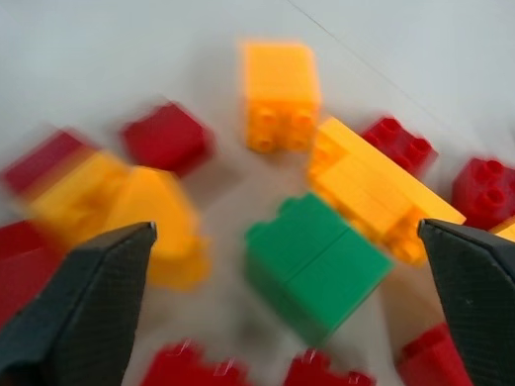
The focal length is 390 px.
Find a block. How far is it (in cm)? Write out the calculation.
Position in the image: (281, 83)
Edge pixels: (280, 41), (284, 147)
Span in the image = √((284 - 280)² + (147 - 41)²) = 106 px
True span ≈ 4.9 cm
Depth = focal length · true span / span in the image = 390 · 4.9 / 106 = 18.0 cm
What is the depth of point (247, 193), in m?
0.171
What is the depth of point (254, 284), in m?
0.142
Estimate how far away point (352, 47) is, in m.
0.240
